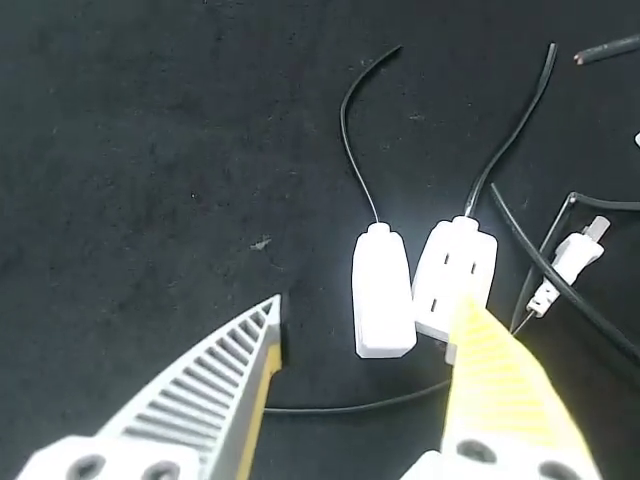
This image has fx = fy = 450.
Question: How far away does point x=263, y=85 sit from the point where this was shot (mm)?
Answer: 234

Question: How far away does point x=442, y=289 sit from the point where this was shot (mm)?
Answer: 183

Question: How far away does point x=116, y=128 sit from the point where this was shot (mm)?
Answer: 222

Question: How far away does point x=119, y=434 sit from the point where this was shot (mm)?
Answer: 80

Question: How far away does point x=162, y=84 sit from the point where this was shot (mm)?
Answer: 232

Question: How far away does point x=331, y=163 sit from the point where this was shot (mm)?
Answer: 220

